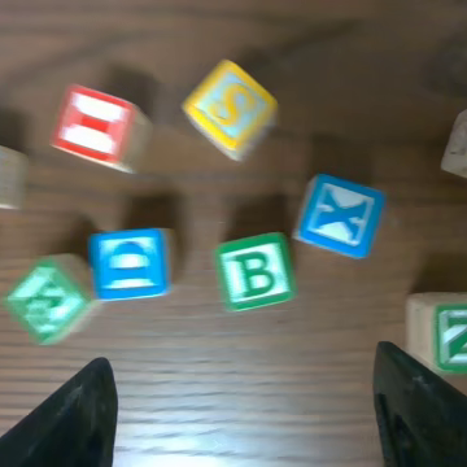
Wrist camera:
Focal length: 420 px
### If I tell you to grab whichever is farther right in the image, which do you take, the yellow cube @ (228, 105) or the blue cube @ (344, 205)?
the blue cube

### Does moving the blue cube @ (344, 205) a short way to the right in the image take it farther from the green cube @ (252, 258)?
yes

